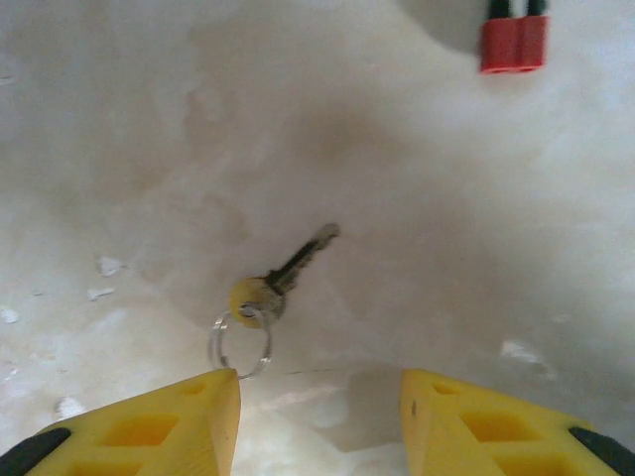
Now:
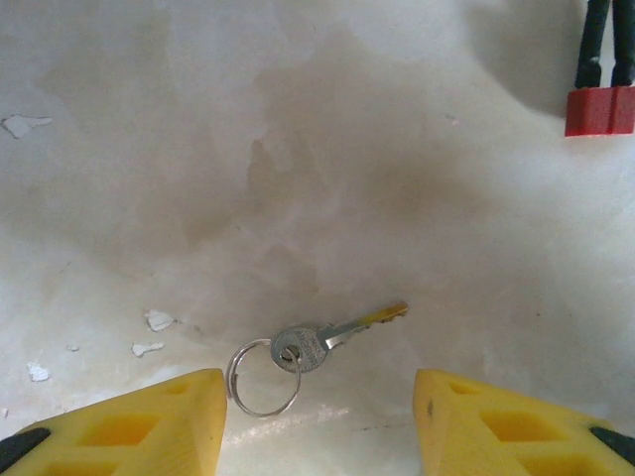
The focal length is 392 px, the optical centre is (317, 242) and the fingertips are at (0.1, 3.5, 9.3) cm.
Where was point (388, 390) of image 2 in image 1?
[316, 334]
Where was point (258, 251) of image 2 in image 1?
[195, 199]
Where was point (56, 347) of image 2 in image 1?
[23, 292]
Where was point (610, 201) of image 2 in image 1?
[528, 140]
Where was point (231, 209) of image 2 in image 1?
[169, 159]
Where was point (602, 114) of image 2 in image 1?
[511, 46]
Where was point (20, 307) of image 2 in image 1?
out of view
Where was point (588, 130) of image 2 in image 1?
[498, 63]
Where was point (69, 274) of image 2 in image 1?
[32, 223]
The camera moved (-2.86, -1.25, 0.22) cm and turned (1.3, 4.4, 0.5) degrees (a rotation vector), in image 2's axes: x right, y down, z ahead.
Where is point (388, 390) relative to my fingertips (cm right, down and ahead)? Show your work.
Match in image 1: (316, 334)
Lens distortion: small
Without the rotation = (316, 334) rotated by (-1.3, -4.4, -0.5) degrees = (287, 344)
Parallax in x = 287 - 388 = -101 px
Pixels from centre = 287 - 317 = -30 px
Depth = (focal length * move right - pixels from centre * move ahead) / parallax = (392 * (-2.86) - (-30) * 0.22) / (-101) = (-1121.12 - (-6.6)) / (-101) = -1114.52 / (-101) = 11.0 cm
Right of the camera = (x - centre x) * depth / focal length = (388 - 317) * 11.0 / 392 = 2.0 cm
Down from the camera = (y - centre y) * depth / focal length = (390 - 242) * 11.0 / 392 = 4.2 cm
Offset = (right, down, depth) - fingertips = (2.0, 4.2, 11.0) - (0.1, 3.5, 9.3) = (1.9, 0.7, 1.7) cm
If I closed now, would that point be between the fingertips? maybe
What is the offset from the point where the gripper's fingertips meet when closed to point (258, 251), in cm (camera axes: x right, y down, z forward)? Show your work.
Match in image 1: (195, 199)
Lens distortion: small
Without the rotation = (195, 199) rotated by (-1.3, -4.4, -0.5) degrees = (161, 208)
Parallax in x = 161 - 258 = -97 px
Pixels from centre = 161 - 317 = -156 px
Depth = (focal length * move right - pixels from centre * move ahead) / parallax = (392 * (-2.86) - (-156) * 0.22) / (-97) = (-1121.12 - (-34.32)) / (-97) = -1086.8 / (-97) = 11.2 cm
Right of the camera = (x - centre x) * depth / focal length = (258 - 317) * 11.2 / 392 = -1.7 cm
Down from the camera = (y - centre y) * depth / focal length = (251 - 242) * 11.2 / 392 = 0.3 cm
Offset = (right, down, depth) - fingertips = (-1.7, 0.3, 11.2) - (0.1, 3.5, 9.3) = (-1.8, -3.2, 1.9) cm
If I closed now, would that point be between the fingertips? no
